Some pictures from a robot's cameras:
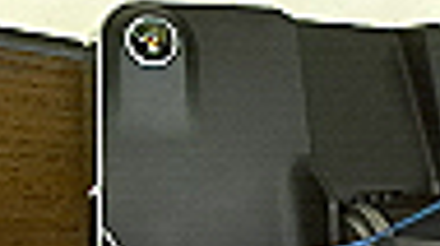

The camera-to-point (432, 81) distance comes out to 0.532m.
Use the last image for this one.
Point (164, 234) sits 0.415m from the camera.
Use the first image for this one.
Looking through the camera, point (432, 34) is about 0.552m away.
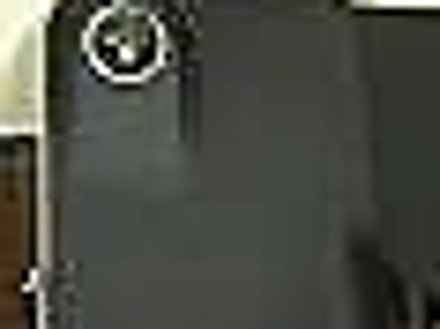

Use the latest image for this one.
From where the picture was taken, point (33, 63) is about 0.476m away.
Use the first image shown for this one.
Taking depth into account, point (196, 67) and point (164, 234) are 0.181m apart.
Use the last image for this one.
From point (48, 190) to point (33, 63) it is 0.095m.
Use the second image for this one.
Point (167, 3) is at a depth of 0.475m.
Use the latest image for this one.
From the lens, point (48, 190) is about 0.437m away.
